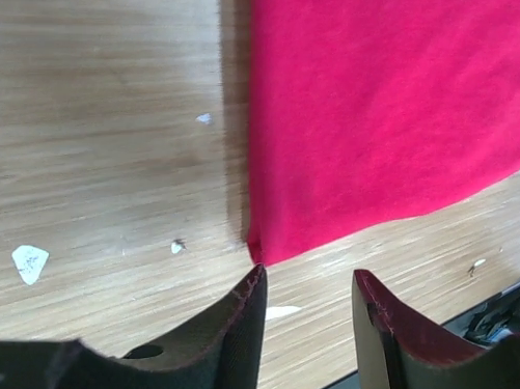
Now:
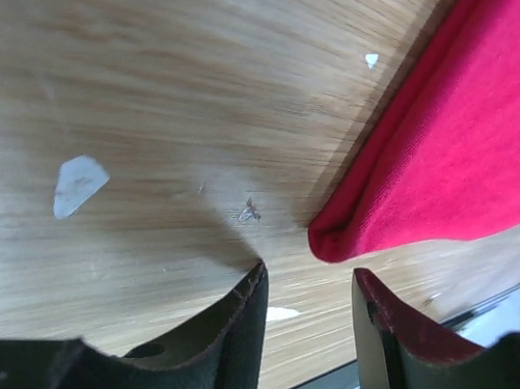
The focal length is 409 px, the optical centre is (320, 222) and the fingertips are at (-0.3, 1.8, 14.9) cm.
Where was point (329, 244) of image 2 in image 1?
[260, 253]
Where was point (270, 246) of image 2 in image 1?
[220, 263]
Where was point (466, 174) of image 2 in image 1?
[373, 164]
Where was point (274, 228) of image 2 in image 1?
[213, 250]
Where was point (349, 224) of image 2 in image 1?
[268, 235]
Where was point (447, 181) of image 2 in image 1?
[353, 175]
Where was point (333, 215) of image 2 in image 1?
[255, 230]
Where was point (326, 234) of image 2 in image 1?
[256, 246]
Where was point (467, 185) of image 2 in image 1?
[381, 172]
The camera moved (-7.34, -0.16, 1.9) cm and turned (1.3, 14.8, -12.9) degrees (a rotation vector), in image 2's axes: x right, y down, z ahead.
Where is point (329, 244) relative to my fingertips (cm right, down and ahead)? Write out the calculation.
In image 1: (260, 253)
Lens distortion: small
With the camera's turn undone = (260, 253) rotated by (-1.3, -14.8, 12.9) degrees = (139, 237)
Parallax in x = 139 − 329 = -190 px
Pixels from centre = 139 − 320 = -181 px
Depth = (focal length × move right − pixels from centre × move ahead) ÷ parallax = (409 × (-7.34) − (-181) × 1.9) ÷ (-190) = (-3002.06 − (-343.9)) ÷ (-190) = -2658.16 ÷ (-190) = 14.0 cm
Right of the camera = (x − centre x) × depth ÷ focal length = (329 − 320) × 14.0 ÷ 409 = 0.3 cm
Down from the camera = (y − centre y) × depth ÷ focal length = (244 − 222) × 14.0 ÷ 409 = 0.8 cm
From the fingertips = (right, down, depth) − fingertips = (0.3, 0.8, 14.0) − (-0.3, 1.8, 14.9) = (0.6, -1.0, -0.9) cm
Would the fingertips close on that exact spot? maybe
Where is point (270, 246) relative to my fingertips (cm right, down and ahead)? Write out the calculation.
In image 1: (220, 263)
Lens distortion: small
With the camera's turn undone = (220, 263) rotated by (-1.3, -14.8, 12.9) degrees = (89, 239)
Parallax in x = 89 − 270 = -181 px
Pixels from centre = 89 − 320 = -231 px
Depth = (focal length × move right − pixels from centre × move ahead) ÷ parallax = (409 × (-7.34) − (-231) × 1.9) ÷ (-181) = (-3002.06 − (-438.9)) ÷ (-181) = -2563.16 ÷ (-181) = 14.2 cm
Right of the camera = (x − centre x) × depth ÷ focal length = (270 − 320) × 14.2 ÷ 409 = -1.7 cm
Down from the camera = (y − centre y) × depth ÷ focal length = (246 − 222) × 14.2 ÷ 409 = 0.8 cm
From the fingertips = (right, down, depth) − fingertips = (-1.7, 0.8, 14.2) − (-0.3, 1.8, 14.9) = (-1.4, -1.0, -0.7) cm
Would the fingertips close on that exact spot? maybe
